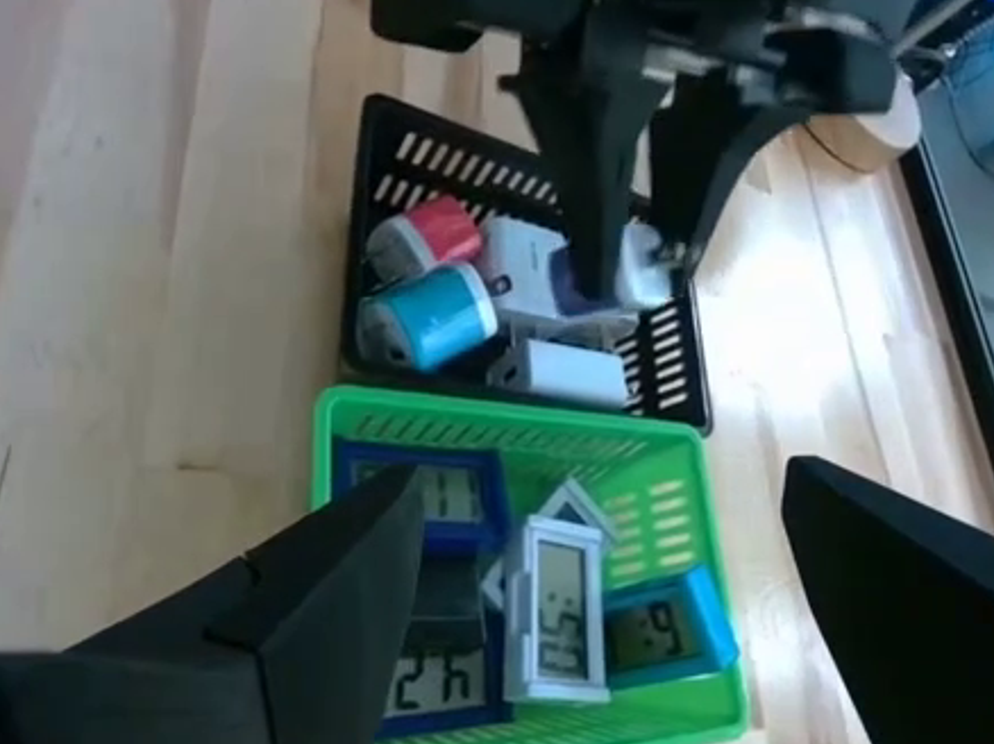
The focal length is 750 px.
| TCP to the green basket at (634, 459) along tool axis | 0.174 meters |
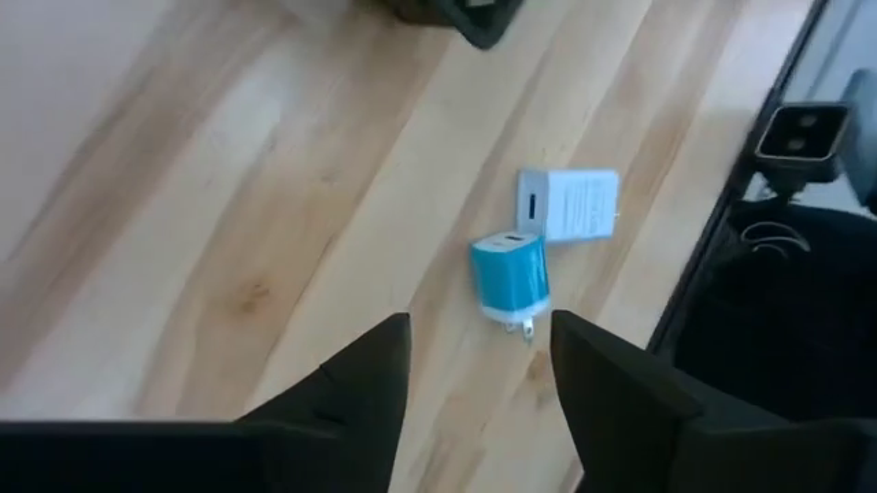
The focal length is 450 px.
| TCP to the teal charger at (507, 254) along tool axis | 0.083 meters |
